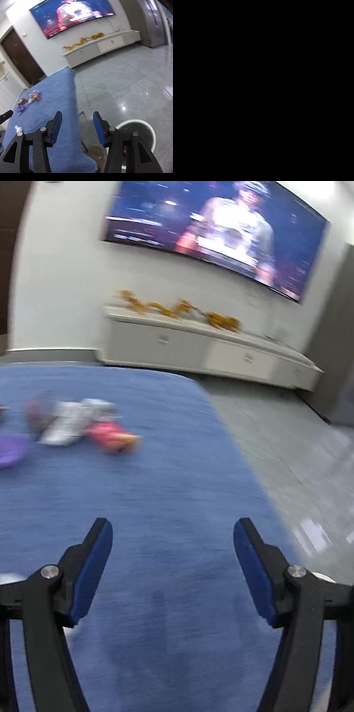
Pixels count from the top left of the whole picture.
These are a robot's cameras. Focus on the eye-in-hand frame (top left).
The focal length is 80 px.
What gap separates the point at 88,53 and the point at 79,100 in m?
0.901

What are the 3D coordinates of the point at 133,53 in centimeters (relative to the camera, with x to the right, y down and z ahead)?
(96.0, -67.4, 136.6)

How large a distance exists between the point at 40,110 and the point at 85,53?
130.6 cm

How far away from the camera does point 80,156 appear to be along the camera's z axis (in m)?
0.167

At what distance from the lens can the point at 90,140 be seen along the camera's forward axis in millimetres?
574

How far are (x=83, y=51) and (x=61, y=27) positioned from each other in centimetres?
65.4

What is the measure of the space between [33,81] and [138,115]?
244.5cm

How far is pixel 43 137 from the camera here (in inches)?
2.41

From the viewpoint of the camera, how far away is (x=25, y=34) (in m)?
1.081

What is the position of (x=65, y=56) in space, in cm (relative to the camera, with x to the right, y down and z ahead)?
(-35.1, -53.9, 135.1)

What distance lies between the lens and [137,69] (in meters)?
1.001

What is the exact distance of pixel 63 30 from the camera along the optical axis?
1.251m

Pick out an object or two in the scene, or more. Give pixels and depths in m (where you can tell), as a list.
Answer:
- white TV cabinet (100,46): 1.403 m
- dark door (21,58): 1.815 m
- grey tiled floor (125,86): 0.871 m
- wall screen (73,14)
- small white scrap (18,128): 0.285 m
- white round trash bin (150,130)

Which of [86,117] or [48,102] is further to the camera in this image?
[86,117]

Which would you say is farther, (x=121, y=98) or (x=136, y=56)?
(x=136, y=56)

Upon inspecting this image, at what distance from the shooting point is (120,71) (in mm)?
1108

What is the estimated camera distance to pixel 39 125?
267 mm

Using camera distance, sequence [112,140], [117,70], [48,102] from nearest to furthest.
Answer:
[112,140]
[48,102]
[117,70]
